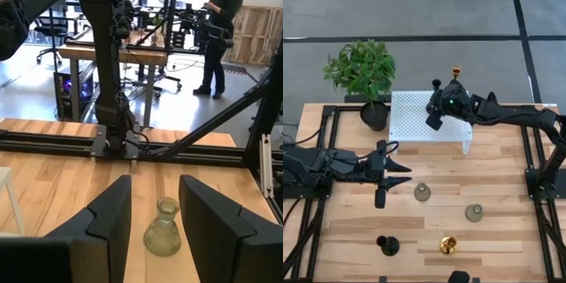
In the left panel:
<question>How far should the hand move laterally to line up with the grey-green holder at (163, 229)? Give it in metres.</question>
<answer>0.043 metres right</answer>
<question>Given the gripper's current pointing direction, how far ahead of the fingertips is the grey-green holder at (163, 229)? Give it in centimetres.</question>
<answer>~28.8 centimetres</answer>
